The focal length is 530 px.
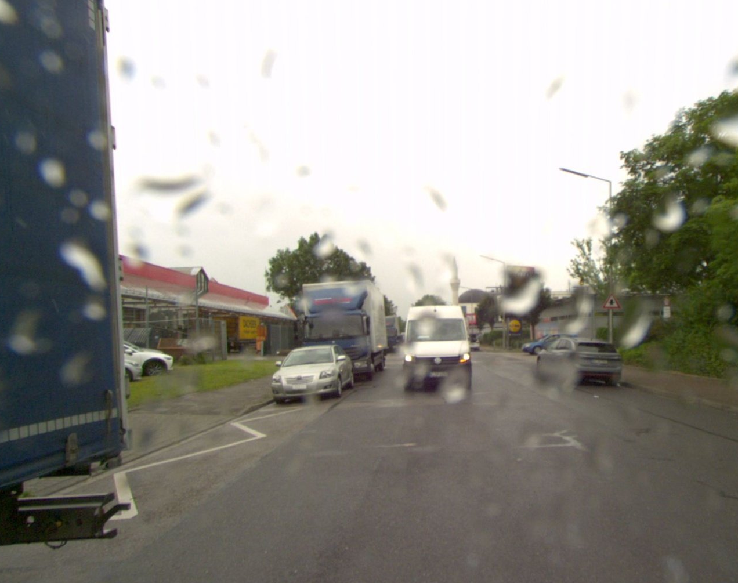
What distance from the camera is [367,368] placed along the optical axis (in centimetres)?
1859

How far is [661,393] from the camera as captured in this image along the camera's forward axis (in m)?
13.2

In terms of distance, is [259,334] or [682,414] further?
[259,334]

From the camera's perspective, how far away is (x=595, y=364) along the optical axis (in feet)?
50.2

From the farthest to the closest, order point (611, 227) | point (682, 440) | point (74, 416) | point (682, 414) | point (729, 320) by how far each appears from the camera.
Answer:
1. point (611, 227)
2. point (729, 320)
3. point (682, 414)
4. point (682, 440)
5. point (74, 416)

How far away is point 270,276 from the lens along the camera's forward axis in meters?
50.3

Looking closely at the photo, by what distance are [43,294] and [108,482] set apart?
3.19 ft

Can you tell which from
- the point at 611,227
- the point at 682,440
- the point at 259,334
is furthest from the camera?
the point at 259,334

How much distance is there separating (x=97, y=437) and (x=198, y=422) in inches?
366

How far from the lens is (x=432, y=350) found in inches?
584

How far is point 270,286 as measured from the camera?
161ft

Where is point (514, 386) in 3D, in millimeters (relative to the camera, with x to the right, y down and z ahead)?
(4682, 3017, 15970)

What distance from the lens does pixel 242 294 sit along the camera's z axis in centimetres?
8435

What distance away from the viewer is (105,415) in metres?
3.20

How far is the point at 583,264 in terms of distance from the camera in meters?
41.0

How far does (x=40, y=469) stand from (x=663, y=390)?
597 inches

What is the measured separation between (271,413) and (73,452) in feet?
34.5

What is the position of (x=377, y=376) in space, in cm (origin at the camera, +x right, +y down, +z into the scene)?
(52, 361, 2212)

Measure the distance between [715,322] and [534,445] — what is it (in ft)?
36.5

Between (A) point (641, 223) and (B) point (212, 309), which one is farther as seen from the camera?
(B) point (212, 309)

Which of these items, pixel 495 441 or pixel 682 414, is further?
pixel 682 414

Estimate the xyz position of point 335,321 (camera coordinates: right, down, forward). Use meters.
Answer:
(-1.05, 1.19, 20.21)

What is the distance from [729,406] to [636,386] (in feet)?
15.3
